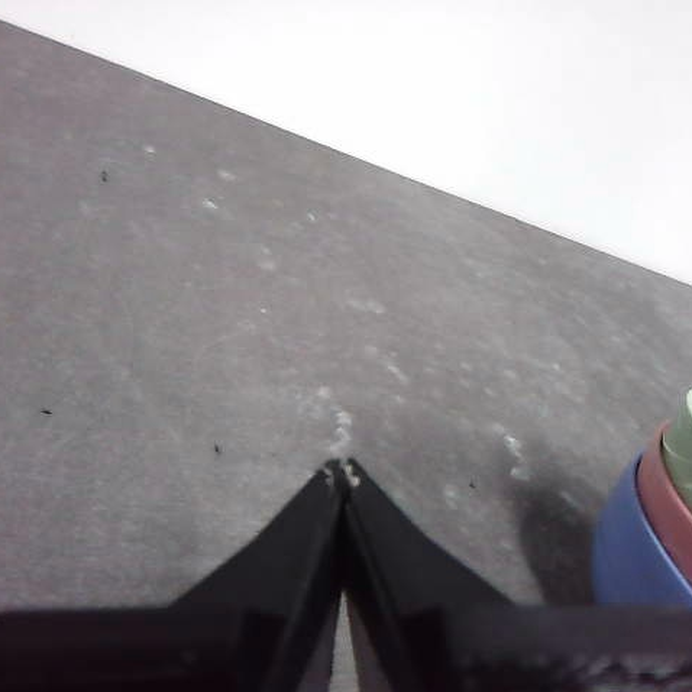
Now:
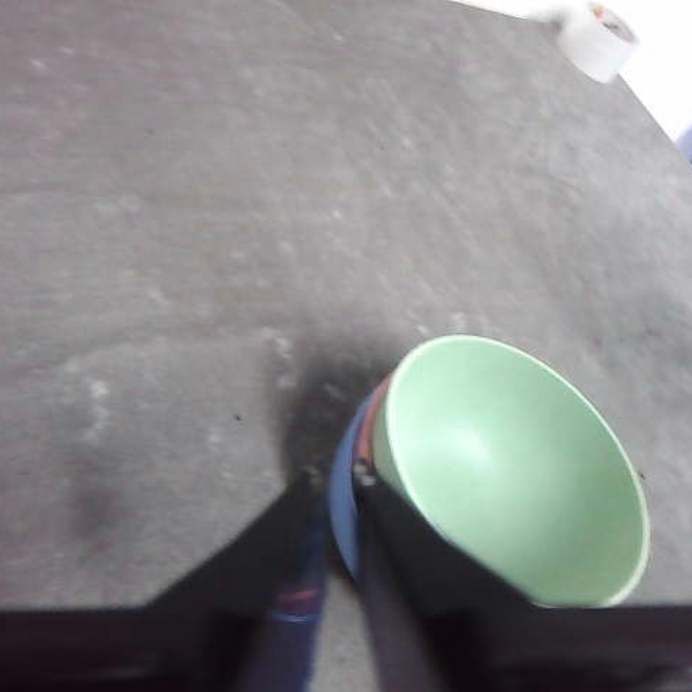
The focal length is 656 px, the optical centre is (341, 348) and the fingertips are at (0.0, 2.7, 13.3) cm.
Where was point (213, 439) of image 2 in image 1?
[449, 494]
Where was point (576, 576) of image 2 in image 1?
out of view
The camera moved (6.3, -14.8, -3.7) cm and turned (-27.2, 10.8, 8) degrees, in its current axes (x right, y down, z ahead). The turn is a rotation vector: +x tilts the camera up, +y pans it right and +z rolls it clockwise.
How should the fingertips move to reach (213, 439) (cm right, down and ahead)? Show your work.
Match in image 1: (449, 494)
Lens distortion: small
With the camera's turn undone = (449, 494) rotated by (27.2, -10.8, -8) degrees = (320, 169)
Disparity in y = 169 − 439 = -270 px
Pixels from centre = 169 − 348 = -179 px
Depth = (focal length × move down − pixels from centre × move ahead) ÷ disparity = (656 × (-14.8) − (-179) × (-3.7)) ÷ (-270) = (-9708.8 − 662.3) ÷ (-270) = -10371.1 ÷ (-270) = 38.4 cm
Right of the camera = (x − centre x) × depth ÷ focal length = (213 − 341) × 38.4 ÷ 656 = -7.5 cm
Down from the camera = (y − centre y) × depth ÷ focal length = (439 − 348) × 38.4 ÷ 656 = 5.3 cm
Offset = (right, down, depth) − fingertips = (-7.5, 5.3, 38.4) − (0.0, 2.7, 13.3) = (-7.5, 2.6, 25.1) cm
Would closing now pinch that exact spot? no
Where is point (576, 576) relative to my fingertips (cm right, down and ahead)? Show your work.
Match in image 1: out of view, so can't triangulate
Estimated depth ≈ 34.0 cm
Right of the camera = (x − centre x) × depth ÷ focal length = (576 − 341) × 34.0 ÷ 656 = 12.2 cm
Down from the camera = (y − centre y) × depth ÷ focal length = (576 − 348) × 34.0 ÷ 656 = 11.8 cm
Offset = (right, down, depth) − fingertips = (12.2, 11.8, 34.0) − (0.0, 2.7, 13.3) = (12.2, 9.1, 20.7) cm
Would closing now pinch that exact spot? no
